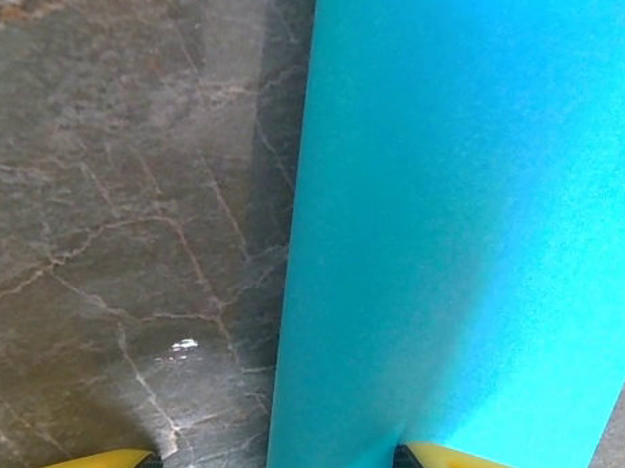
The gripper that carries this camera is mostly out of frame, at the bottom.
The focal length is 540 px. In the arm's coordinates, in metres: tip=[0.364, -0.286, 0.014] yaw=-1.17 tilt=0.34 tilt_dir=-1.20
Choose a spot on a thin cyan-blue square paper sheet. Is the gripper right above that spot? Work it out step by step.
Thin cyan-blue square paper sheet: at (504, 187)
Spot straight below the gripper: (271, 466)
Error right in the picture ≈ 0.038 m
Error up in the picture ≈ 0.047 m
Picture right, in the arm's axes = (cos(yaw), sin(yaw)) = (cos(-1.17), sin(-1.17)) = (0.390, -0.921)
Picture up, in the arm's axes = (-sin(yaw), cos(yaw)) = (0.921, 0.390)
Move = error right · picture right + error up · picture up = 0.038 · (0.390, -0.921) + 0.047 · (0.921, 0.390) = (0.058, -0.017) m
Target = tip + move = (0.364, -0.286) + (0.058, -0.017) = (0.422, -0.303) m
Length of the move = √(0.058² + (-0.017)²) = 0.060 m
Lined up (within 0.02 m)? 0.060 ≥ 0.02, so no
